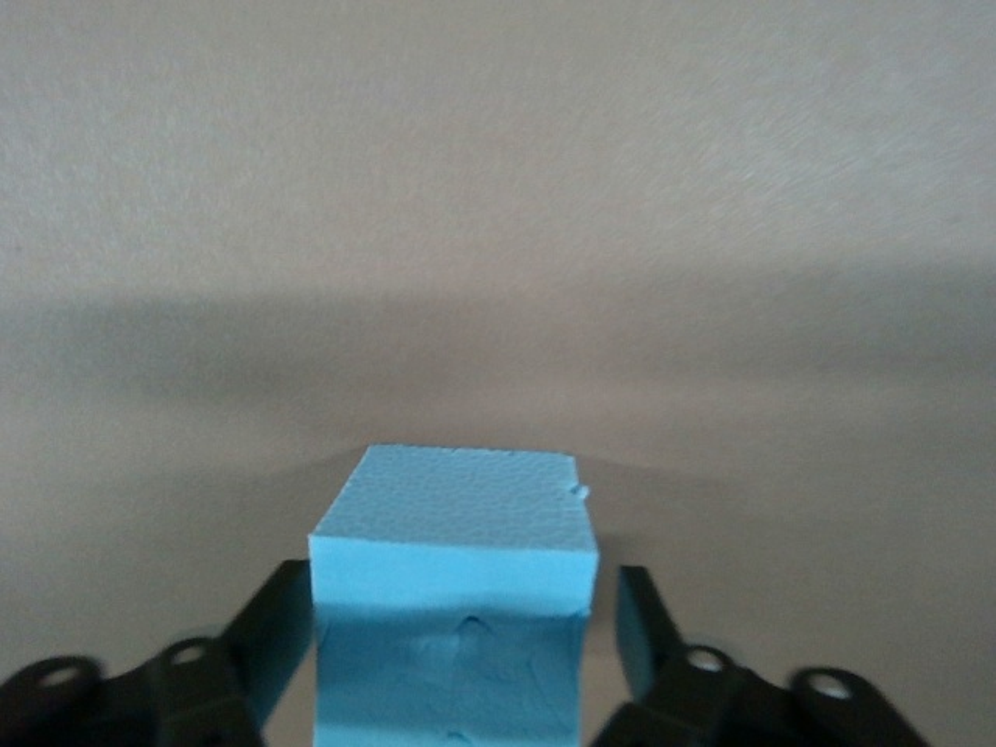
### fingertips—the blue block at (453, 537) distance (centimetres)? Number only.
5.2

